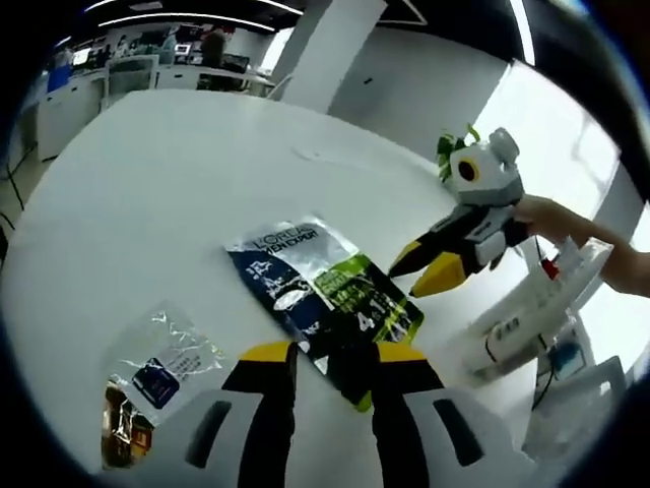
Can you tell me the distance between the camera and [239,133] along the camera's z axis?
0.32m

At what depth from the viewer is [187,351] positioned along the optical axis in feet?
0.29

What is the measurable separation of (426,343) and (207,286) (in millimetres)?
186

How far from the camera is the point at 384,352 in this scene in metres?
0.09

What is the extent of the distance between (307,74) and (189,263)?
280.6 centimetres

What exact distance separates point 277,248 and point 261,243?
0.01 m

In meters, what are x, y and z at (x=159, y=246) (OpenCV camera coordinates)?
(-0.125, 0.002, 0.123)

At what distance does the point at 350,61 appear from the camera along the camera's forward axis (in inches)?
82.10

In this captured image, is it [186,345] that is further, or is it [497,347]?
[497,347]

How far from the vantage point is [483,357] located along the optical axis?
0.484 feet

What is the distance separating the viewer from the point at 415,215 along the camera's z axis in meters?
0.39

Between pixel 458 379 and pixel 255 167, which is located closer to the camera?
pixel 458 379

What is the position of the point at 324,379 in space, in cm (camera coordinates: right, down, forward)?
(-0.3, 8.3, 11.4)

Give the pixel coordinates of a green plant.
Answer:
[449,153]

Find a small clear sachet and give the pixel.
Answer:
[152,376]

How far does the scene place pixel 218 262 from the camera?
0.14 m

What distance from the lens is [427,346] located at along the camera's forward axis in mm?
167

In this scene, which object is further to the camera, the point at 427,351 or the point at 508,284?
the point at 508,284

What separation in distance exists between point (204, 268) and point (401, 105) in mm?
3076

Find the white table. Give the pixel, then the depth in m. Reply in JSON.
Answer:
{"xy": [152, 193], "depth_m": 0.150}
